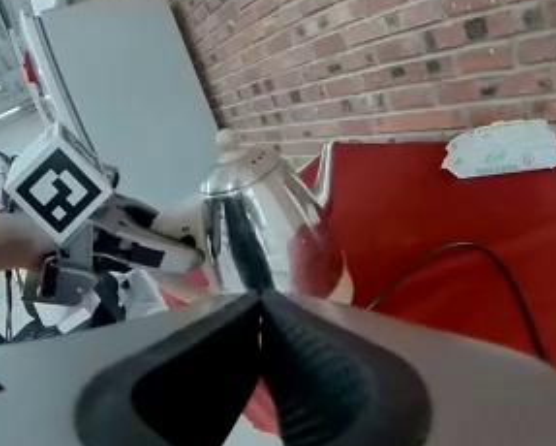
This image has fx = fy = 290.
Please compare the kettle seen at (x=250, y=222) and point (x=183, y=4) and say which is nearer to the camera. The kettle seen at (x=250, y=222)
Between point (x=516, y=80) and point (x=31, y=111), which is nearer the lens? Point (x=516, y=80)
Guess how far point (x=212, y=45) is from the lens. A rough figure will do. 973 mm
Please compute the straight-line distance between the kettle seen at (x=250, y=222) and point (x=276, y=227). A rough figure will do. 25 mm
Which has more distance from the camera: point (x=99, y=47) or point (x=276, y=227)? Point (x=99, y=47)
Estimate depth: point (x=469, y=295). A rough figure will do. 298 mm
